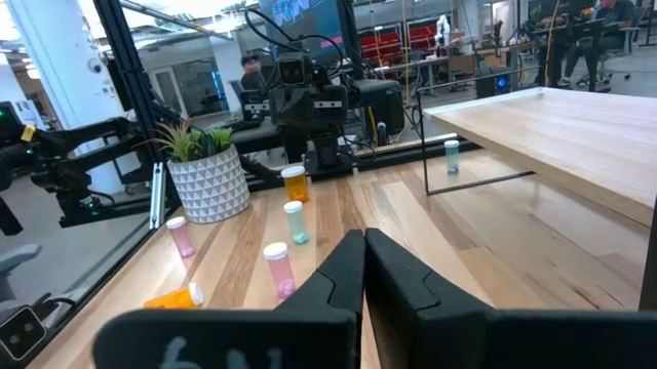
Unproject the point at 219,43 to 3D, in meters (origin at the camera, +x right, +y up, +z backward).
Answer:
(-1.047, 1.315, -3.037)

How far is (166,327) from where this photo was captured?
35 mm

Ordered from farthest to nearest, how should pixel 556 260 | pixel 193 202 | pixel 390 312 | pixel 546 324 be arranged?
pixel 193 202
pixel 556 260
pixel 390 312
pixel 546 324

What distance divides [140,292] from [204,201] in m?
0.214

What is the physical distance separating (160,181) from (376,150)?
46.1 cm

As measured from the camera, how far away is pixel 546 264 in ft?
1.098

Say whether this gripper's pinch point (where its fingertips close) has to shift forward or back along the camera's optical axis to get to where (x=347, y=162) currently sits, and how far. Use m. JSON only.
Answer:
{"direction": "forward", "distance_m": 0.608}

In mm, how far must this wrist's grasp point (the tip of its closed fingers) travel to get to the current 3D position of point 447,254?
297

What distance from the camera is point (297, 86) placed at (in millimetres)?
549

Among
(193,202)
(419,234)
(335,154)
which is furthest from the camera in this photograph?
(335,154)

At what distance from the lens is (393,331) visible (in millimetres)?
70

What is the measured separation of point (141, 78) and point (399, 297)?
0.760m

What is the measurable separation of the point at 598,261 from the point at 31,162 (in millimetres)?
983

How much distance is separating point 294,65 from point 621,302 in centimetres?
50.2

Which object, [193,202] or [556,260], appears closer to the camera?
[556,260]

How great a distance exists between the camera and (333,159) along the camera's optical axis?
712 mm

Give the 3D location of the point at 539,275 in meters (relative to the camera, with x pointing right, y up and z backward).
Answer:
(0.202, -0.087, -0.323)

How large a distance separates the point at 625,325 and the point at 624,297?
34.2cm

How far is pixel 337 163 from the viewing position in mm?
713

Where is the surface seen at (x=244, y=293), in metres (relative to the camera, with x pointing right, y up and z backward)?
(-0.098, -0.120, -0.369)

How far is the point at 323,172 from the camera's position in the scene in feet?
2.257

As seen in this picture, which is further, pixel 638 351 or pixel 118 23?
pixel 118 23

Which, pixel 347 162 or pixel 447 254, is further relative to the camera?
pixel 347 162

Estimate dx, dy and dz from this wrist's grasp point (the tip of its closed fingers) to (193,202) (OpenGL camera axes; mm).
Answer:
(-261, -11, -486)

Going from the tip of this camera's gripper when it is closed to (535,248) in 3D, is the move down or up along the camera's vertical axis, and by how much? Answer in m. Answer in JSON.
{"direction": "down", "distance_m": 0.050}

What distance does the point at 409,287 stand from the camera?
0.218 ft

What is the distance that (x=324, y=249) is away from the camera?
1.432 feet
